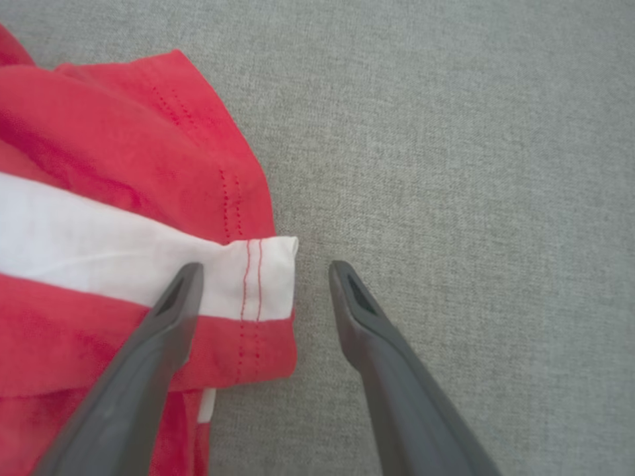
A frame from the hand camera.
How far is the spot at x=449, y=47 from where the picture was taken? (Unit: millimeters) 169
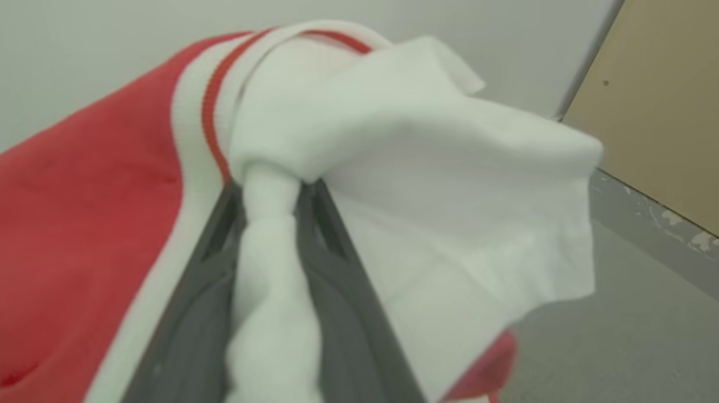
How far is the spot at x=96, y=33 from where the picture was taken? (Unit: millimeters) 425
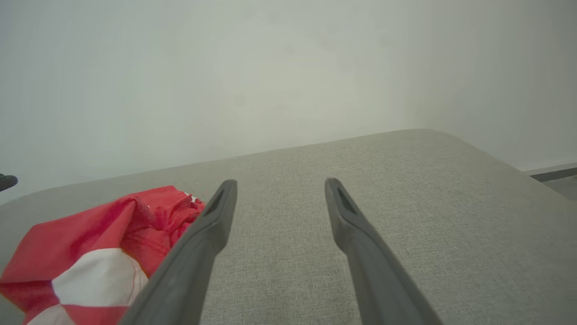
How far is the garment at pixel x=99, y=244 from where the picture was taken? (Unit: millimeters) 167
